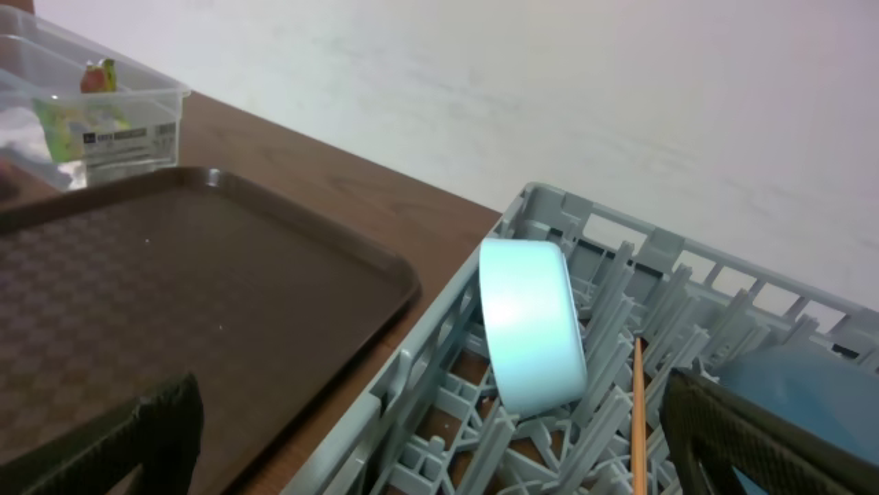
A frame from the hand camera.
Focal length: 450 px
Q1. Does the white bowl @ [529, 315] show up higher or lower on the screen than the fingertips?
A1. Higher.

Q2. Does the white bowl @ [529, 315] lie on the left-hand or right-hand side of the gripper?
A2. Right.

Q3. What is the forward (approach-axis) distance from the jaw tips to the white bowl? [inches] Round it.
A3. 5in.

